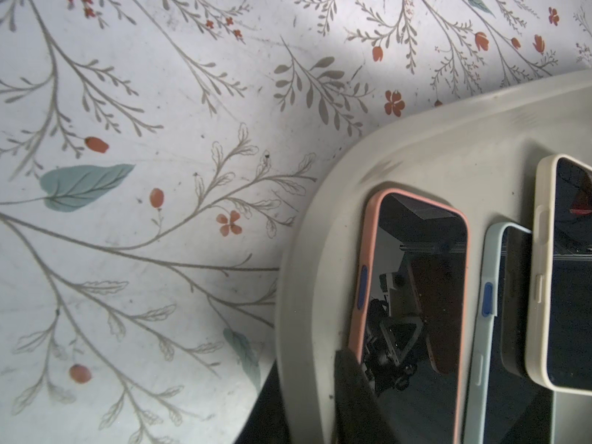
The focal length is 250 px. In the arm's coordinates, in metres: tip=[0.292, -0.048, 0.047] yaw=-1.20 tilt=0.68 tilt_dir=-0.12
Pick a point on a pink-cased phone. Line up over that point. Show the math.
Pink-cased phone: pixel (370, 224)
Going straight down, the gripper lands at: (288, 334)
Gap right in the image ≈ 0.037 m
Gap up in the image ≈ 0.052 m
Image right, in the arm's axes = (cos(yaw), sin(yaw)) = (cos(-1.20), sin(-1.20)) = (0.362, -0.932)
Image up, in the arm's axes = (-sin(yaw), cos(yaw)) = (0.932, 0.362)
Move = gap right × image right + gap up × image up = 0.037 × (0.362, -0.932) + 0.052 × (0.932, 0.362) = (0.062, -0.016) m
Target = tip + move = (0.292, -0.048) + (0.062, -0.016) = (0.354, -0.064) m
Length of the move = √(0.062² + (-0.016)²) = 0.064 m
Already lined up (within 0.02 m)? 0.064 ≥ 0.02, so no
